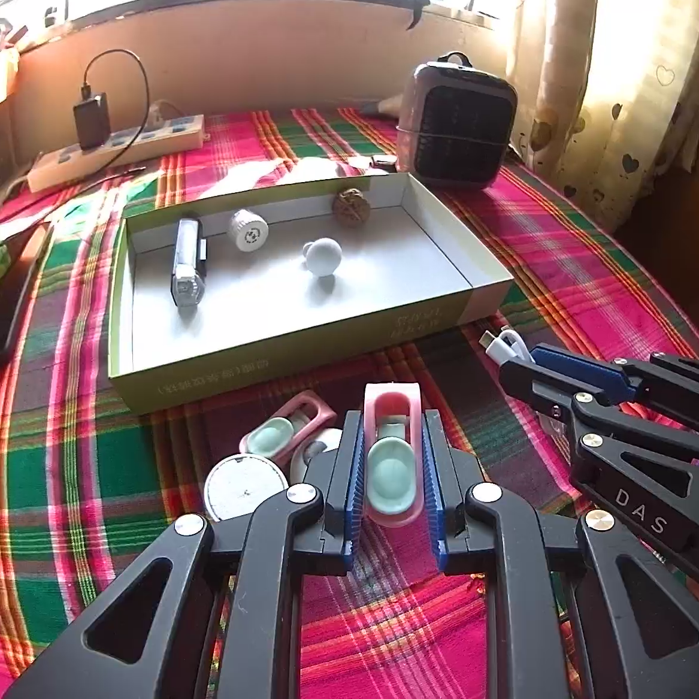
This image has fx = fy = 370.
width across the white round toy @ column 323, row 254 = 2.5 centimeters
less depth (the white round toy @ column 323, row 254 vs the plaid cloth @ column 103, row 492) = The plaid cloth
